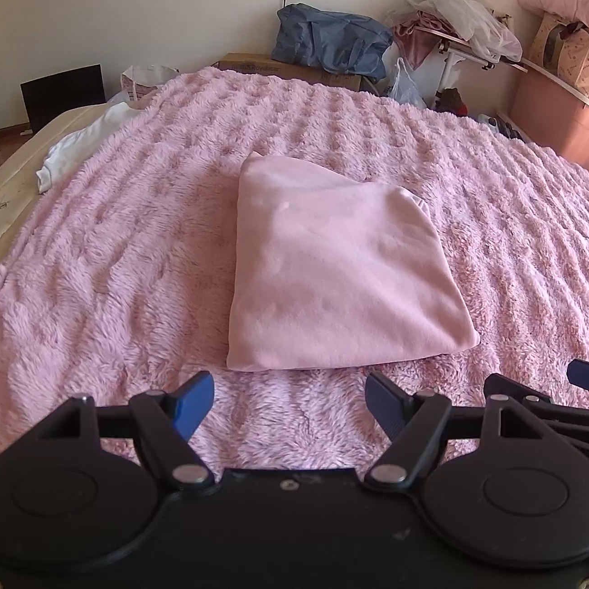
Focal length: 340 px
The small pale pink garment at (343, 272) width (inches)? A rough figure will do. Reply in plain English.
Something like 9 in.
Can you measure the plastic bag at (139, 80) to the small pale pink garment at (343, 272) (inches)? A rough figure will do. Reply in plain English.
About 73 in apart.
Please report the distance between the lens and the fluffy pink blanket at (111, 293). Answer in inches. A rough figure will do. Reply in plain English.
13 in or so.
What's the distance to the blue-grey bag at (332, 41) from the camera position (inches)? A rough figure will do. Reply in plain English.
The camera is 47 in from the blue-grey bag at (332, 41).
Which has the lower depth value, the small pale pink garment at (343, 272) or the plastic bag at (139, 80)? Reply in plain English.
The nearer one is the small pale pink garment.
